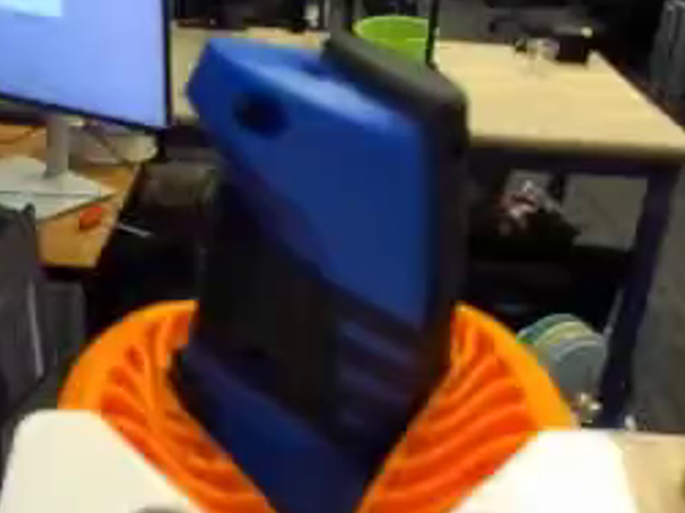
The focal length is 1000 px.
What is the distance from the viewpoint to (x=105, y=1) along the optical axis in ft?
5.320

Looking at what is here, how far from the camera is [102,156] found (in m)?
2.135

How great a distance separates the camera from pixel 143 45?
161.5 centimetres

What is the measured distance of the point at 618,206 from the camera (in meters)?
4.261

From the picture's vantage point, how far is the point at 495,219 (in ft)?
9.777

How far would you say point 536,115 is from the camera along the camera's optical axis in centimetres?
266.1

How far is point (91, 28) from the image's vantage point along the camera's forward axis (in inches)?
65.31

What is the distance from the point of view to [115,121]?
1710 millimetres

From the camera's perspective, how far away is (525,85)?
297.5 centimetres

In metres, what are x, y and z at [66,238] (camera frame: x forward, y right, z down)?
(1.751, -0.492, -0.032)

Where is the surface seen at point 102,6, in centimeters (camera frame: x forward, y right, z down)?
(163.0, -39.7, -41.2)

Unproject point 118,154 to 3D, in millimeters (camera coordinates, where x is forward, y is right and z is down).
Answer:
(2149, -489, -223)
